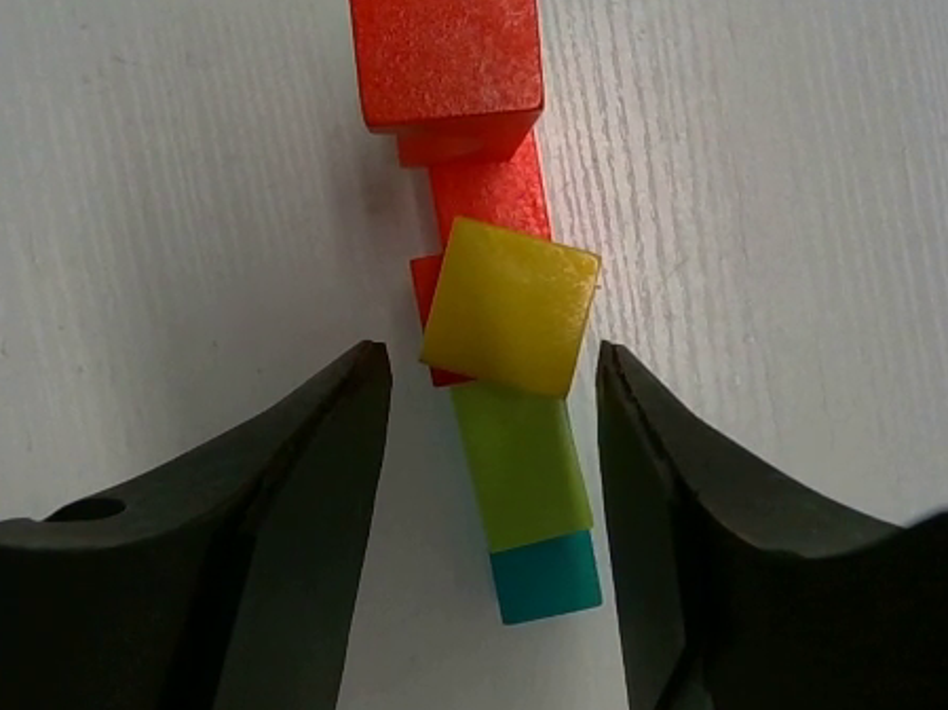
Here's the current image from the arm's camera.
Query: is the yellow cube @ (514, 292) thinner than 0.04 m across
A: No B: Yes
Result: B
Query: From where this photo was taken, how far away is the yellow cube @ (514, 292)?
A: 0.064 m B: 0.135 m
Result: B
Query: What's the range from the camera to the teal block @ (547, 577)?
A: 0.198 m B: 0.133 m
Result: A
